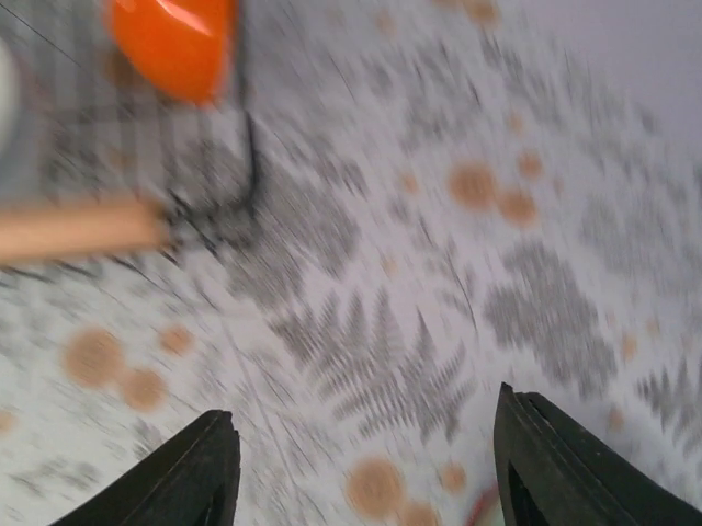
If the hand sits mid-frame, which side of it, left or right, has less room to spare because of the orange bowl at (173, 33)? left
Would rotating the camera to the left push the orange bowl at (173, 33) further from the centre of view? no
